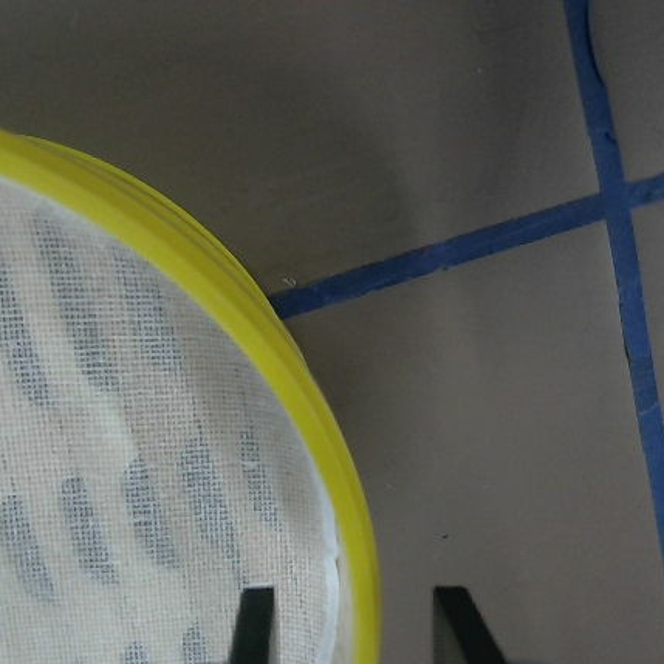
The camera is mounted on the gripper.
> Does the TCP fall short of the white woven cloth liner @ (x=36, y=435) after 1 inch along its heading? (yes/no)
No.
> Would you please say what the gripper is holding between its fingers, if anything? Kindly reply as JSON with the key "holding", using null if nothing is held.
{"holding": null}
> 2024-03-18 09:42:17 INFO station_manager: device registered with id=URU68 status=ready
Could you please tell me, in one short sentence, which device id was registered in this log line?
The registered device id is URU68.
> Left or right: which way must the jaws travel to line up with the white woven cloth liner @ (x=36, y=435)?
Left.
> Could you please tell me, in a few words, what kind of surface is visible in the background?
A grey surface with blue lines
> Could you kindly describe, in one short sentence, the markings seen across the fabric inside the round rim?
The fabric has rows of elongated, greyish-blue patches on a pale weave.
